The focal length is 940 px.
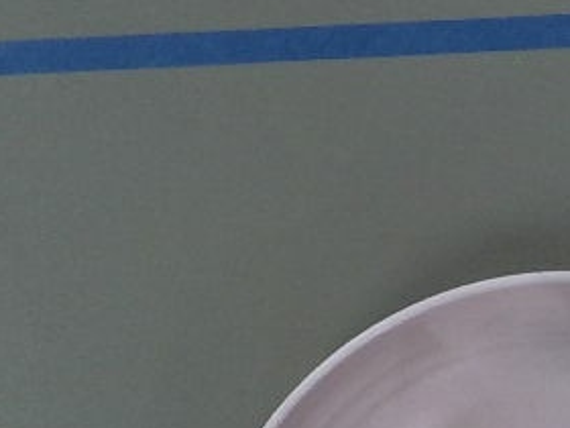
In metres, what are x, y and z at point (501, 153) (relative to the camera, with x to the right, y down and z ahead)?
(0.064, -0.018, 0.273)

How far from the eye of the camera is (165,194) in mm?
283

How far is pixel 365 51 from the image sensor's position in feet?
0.914

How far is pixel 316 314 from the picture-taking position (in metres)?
0.277

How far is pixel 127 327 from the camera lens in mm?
282

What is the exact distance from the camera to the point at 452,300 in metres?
0.250

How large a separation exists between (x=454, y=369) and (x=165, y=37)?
0.420ft

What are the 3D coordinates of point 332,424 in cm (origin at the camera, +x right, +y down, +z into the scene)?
(1.3, 5.9, 26.1)

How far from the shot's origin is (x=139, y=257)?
0.283m

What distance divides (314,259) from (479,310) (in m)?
0.052

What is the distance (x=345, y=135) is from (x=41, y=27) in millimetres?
94

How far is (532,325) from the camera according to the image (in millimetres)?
256

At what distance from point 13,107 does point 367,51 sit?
10.5cm

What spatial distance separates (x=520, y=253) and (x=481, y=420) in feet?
0.163

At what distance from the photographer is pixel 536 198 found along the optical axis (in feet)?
0.891

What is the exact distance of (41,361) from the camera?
0.284 metres

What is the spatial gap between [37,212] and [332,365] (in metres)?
0.100

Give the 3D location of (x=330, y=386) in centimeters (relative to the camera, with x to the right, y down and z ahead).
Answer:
(1.2, 4.7, 25.4)
